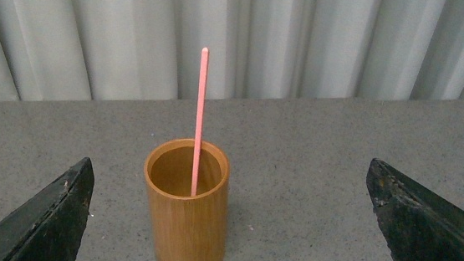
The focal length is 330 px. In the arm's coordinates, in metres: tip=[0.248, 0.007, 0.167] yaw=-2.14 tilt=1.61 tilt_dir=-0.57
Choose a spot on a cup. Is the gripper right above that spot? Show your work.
Cup: pixel (188, 223)
Spot straight below the gripper: below the image
Offset right in the image ≈ -0.021 m
Offset up in the image ≈ 0.130 m
Image right, in the arm's axes = (cos(yaw), sin(yaw)) = (cos(-2.14), sin(-2.14)) = (-0.539, -0.842)
Image up, in the arm's axes = (-sin(yaw), cos(yaw)) = (0.842, -0.539)
Move = offset right · image right + offset up · image up = -0.021 · (-0.539, -0.842) + 0.130 · (0.842, -0.539) = (0.121, -0.052) m
Target = tip + move = (0.248, 0.007) + (0.121, -0.052) = (0.369, -0.045) m
Length of the move = √(0.121² + (-0.052)²) = 0.132 m
Lined up (within 0.02 m)? 0.132 ≥ 0.02, so no
